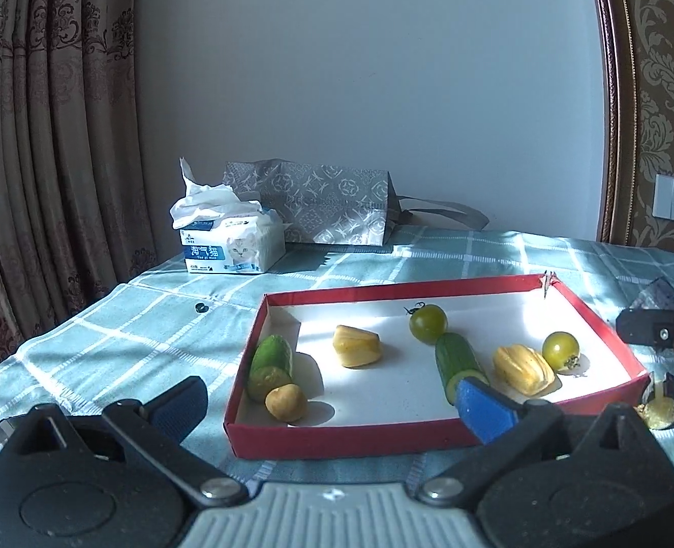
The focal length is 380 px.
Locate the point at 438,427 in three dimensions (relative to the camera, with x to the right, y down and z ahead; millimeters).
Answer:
(63, 94, 214)

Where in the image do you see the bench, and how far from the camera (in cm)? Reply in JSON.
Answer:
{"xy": [141, 320], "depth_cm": 41.2}

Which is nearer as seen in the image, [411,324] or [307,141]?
[411,324]

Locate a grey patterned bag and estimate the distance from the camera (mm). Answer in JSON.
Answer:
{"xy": [324, 208], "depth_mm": 594}

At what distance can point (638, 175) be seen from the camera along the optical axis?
56.7cm

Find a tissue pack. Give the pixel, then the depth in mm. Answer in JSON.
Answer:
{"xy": [230, 244], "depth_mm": 505}

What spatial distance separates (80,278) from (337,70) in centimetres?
83.9

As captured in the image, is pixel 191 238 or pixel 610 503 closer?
pixel 610 503

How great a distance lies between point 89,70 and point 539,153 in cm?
114.3

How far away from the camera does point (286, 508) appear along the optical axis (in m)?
0.052

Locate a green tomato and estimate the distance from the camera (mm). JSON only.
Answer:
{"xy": [428, 323], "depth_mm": 329}

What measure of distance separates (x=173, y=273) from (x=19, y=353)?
0.271 metres

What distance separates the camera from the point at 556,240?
0.597m

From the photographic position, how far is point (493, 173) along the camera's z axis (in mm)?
759

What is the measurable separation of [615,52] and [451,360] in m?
0.708

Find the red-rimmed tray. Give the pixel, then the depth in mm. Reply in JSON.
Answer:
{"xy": [344, 445], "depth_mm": 220}

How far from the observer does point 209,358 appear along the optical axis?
33.9 centimetres

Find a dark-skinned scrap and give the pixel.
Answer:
(659, 405)

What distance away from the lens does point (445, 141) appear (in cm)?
77.4

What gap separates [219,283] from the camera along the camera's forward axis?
499 millimetres

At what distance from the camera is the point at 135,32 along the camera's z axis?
2.969ft

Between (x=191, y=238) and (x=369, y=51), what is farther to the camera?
(x=369, y=51)

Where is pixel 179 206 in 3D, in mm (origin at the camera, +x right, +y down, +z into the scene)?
(-236, -103, 530)
